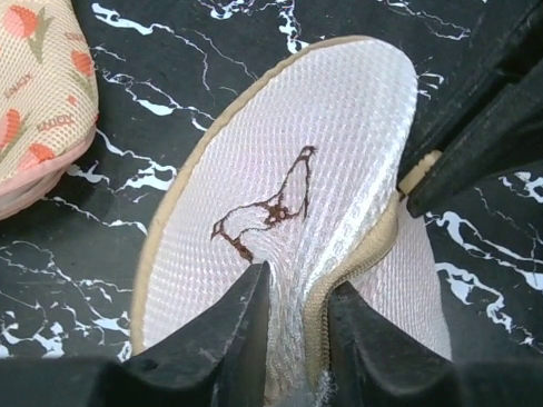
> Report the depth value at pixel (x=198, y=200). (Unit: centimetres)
20.4 centimetres
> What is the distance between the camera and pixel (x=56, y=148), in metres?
0.296 metres
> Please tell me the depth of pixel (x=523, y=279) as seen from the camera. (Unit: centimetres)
34.3 centimetres
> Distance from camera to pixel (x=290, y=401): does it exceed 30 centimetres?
no
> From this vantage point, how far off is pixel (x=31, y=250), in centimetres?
32.7 centimetres
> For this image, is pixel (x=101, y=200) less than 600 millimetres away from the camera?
yes
